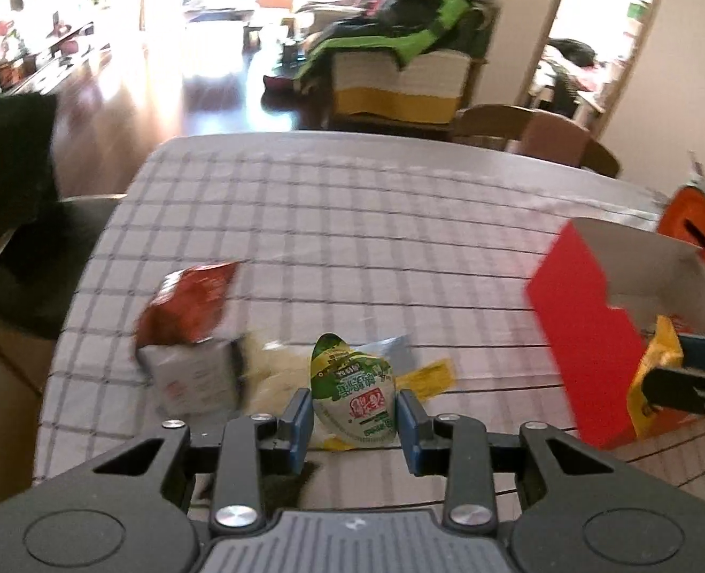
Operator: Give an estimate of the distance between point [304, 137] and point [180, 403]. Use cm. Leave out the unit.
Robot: 44.2
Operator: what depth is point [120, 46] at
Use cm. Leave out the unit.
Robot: 307.6
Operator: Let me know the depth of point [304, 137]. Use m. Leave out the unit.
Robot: 0.574
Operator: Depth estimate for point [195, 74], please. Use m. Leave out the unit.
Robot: 2.704
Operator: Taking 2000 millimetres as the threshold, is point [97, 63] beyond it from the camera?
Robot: Yes.
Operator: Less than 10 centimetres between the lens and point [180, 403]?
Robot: No.
